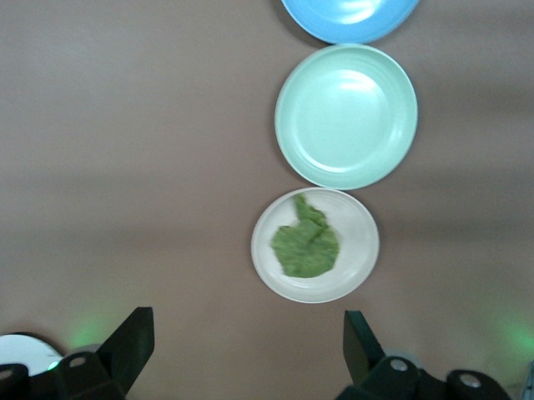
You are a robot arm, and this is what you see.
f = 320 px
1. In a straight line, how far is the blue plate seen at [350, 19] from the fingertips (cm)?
42.2 centimetres.
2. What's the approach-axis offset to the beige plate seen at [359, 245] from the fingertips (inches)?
14.2 inches.
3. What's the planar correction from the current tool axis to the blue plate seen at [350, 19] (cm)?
11.8 centimetres to the right, 28.4 centimetres up.
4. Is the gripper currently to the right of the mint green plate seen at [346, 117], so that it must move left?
No.
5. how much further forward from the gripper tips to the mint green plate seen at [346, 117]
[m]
0.319 metres.
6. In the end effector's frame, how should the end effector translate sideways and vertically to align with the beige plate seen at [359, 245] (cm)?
15.5 centimetres to the right, 3.8 centimetres down.
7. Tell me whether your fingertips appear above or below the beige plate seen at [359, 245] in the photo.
Below.
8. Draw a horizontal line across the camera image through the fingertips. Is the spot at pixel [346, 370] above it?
No.
